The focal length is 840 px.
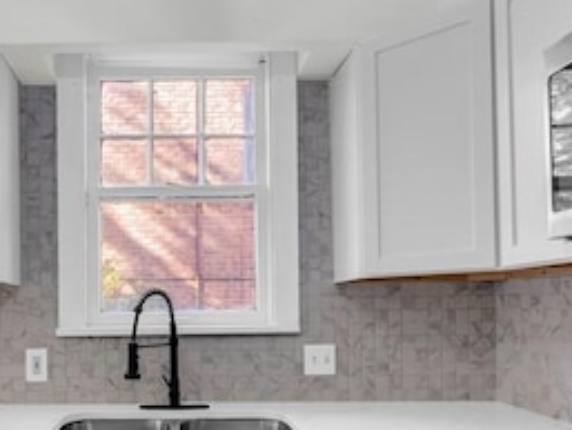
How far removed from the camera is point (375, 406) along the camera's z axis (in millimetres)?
2774

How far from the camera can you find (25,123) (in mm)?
2769

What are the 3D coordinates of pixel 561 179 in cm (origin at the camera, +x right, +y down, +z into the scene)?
(46, -6, 152)

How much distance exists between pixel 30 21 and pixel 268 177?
36.1 inches

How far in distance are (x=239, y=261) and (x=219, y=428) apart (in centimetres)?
57

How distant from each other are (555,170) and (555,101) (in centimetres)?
12

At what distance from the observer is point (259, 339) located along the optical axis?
2818 mm

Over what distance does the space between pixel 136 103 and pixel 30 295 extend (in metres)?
0.75

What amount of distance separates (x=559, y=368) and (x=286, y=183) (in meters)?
1.02

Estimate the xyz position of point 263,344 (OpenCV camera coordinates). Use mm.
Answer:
(-78, 439, 2819)

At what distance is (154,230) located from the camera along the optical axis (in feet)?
9.24

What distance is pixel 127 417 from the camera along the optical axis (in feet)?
8.38

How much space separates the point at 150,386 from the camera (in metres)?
2.74

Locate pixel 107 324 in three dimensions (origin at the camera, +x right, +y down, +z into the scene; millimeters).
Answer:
(-597, 365, 2736)

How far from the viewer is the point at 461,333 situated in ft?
9.52

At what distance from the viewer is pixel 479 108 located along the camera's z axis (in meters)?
2.28

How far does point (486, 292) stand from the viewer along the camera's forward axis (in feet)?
9.66

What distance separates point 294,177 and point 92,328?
845 millimetres
